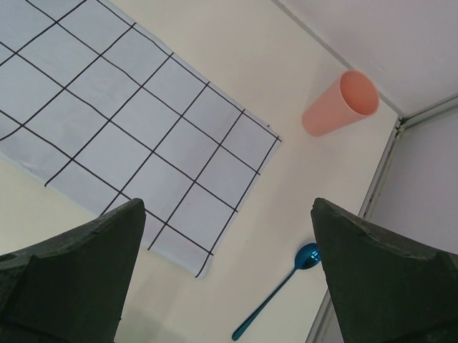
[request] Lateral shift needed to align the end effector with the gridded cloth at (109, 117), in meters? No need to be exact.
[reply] left by 0.19m
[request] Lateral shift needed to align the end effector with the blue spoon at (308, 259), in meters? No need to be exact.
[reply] right by 0.13m
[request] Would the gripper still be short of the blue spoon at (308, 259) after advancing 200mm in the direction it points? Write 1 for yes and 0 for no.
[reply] 0
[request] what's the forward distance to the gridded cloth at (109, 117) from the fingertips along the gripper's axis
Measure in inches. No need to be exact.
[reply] 10in
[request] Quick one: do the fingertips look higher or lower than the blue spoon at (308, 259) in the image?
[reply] higher
